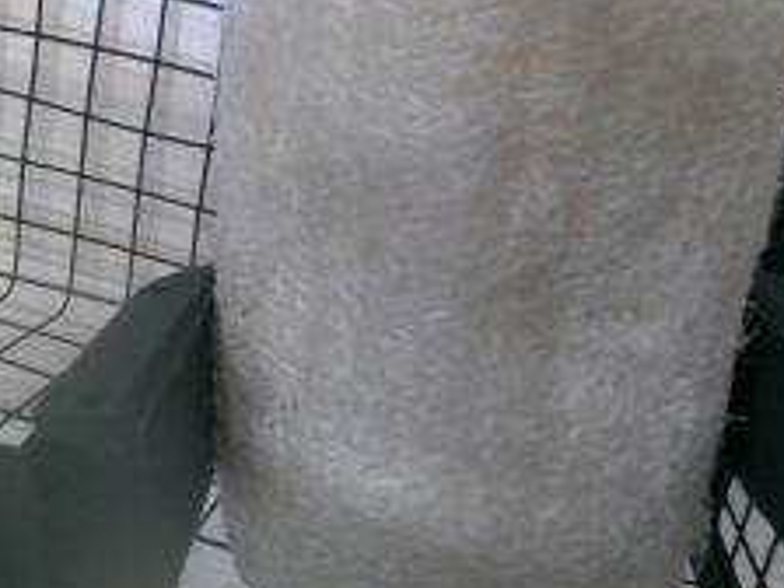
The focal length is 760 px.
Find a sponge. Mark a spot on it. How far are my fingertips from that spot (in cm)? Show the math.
Where the fingertips would meet: pixel (457, 313), depth ≈ 11.2 cm
Sponge: pixel (509, 50), depth ≈ 5.8 cm
Ahead = object depth − fingertip depth = 5.8 − 11.2 = -5.4 cm
Right of the fingertips ≈ 0.0 cm
Down from the fingertips ≈ -2.3 cm
Total distance = √(ahead² + right² + down²) = √((-5.4)² + 0.0² + (-2.3)²) = 5.9 cm
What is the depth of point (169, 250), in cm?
15.8
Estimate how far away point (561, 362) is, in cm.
6.7
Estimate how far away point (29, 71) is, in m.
0.155
